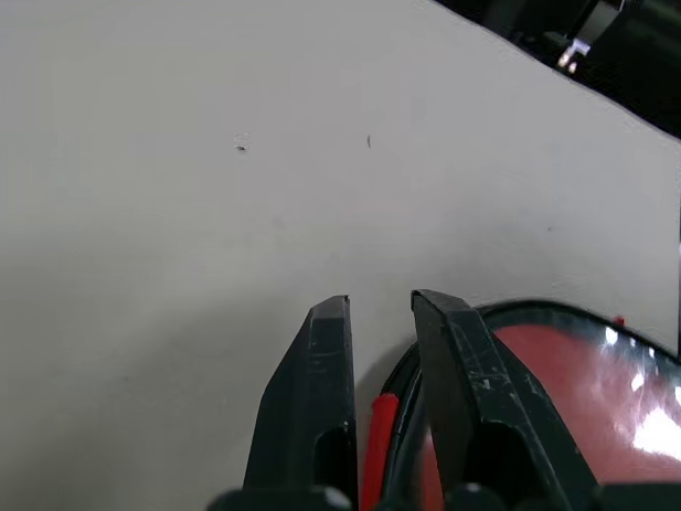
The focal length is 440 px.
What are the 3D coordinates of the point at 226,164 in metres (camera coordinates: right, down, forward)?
(-0.053, -0.043, 0.203)

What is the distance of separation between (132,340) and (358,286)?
89 mm

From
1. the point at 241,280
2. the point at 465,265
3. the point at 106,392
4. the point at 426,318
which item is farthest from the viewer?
the point at 465,265

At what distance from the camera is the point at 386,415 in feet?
0.451

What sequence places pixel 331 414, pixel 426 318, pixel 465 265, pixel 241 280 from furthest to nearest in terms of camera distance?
pixel 465 265
pixel 241 280
pixel 426 318
pixel 331 414

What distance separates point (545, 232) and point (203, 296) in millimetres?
210

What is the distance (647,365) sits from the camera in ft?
0.646

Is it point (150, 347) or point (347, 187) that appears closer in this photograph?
point (150, 347)

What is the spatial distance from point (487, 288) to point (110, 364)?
0.167m

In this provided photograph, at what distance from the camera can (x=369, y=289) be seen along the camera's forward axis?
186 millimetres

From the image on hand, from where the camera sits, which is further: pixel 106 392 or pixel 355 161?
pixel 355 161

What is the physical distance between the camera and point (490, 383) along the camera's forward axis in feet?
0.218

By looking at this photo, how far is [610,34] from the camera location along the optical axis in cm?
103.0

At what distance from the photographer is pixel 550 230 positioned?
0.270 m

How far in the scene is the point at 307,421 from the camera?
0.201 feet

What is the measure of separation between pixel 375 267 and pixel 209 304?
7.6cm

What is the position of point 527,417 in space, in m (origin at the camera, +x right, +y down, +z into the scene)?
(0.027, 0.023, 0.062)

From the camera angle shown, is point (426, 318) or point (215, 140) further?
point (215, 140)

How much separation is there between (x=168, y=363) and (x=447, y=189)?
0.184 m

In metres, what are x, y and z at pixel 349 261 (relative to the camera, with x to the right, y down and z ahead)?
(0.004, 0.002, 0.193)

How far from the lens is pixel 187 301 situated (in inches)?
5.99

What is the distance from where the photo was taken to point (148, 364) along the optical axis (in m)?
0.134

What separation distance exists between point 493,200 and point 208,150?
17.0cm
